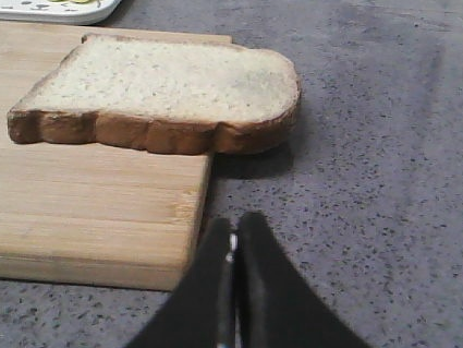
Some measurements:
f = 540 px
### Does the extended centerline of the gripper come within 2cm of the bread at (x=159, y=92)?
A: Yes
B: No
B

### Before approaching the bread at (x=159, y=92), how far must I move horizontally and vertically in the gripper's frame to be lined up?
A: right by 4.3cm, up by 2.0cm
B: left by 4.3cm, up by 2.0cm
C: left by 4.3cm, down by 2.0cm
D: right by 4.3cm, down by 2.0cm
C

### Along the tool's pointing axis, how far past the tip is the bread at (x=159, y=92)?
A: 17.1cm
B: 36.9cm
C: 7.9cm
A

